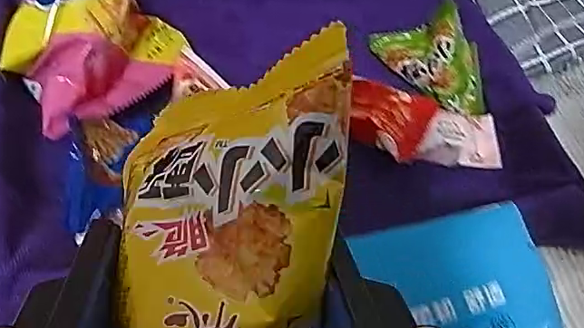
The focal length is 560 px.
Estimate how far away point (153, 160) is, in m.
0.105
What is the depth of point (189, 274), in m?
0.096
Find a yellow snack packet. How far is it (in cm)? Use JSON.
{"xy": [234, 182], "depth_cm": 10.0}
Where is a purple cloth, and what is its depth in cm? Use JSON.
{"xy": [245, 6], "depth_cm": 37.0}
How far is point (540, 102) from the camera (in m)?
0.329
